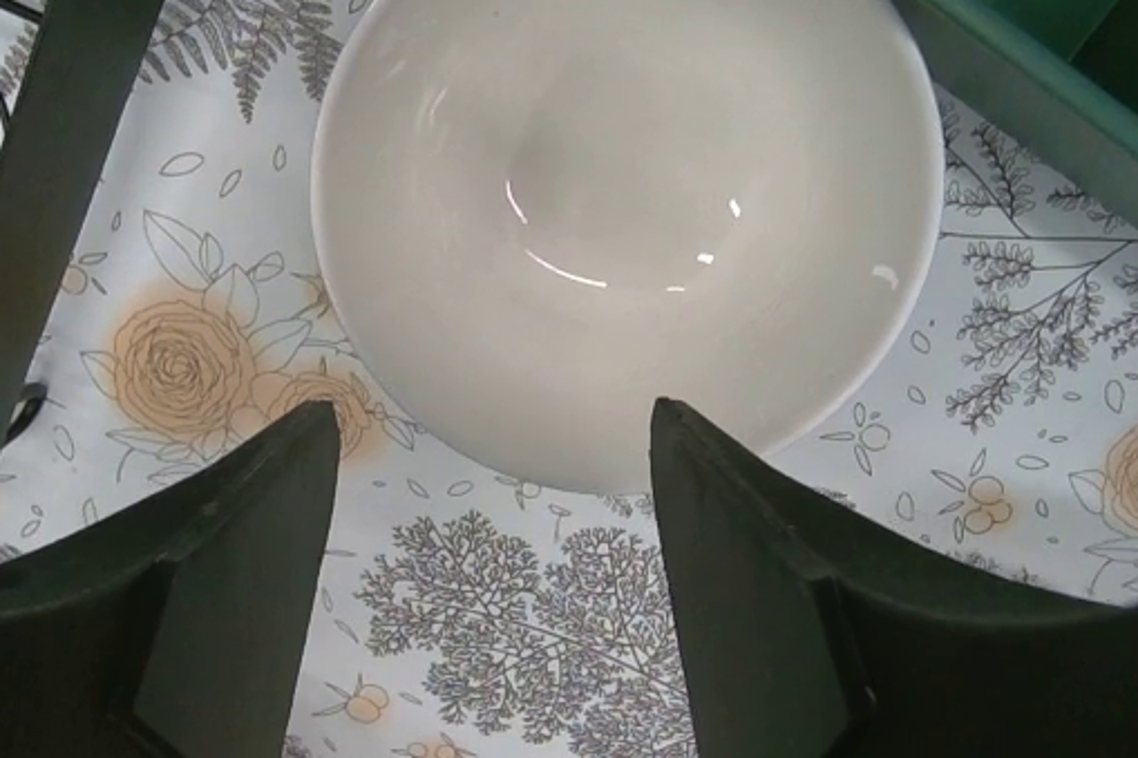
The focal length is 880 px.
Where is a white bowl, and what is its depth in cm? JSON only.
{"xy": [629, 135], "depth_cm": 22.3}
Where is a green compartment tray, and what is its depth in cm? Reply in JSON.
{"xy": [1067, 19], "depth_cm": 20.8}
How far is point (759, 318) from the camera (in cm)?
20.0
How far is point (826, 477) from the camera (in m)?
0.25
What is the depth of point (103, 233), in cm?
23.6
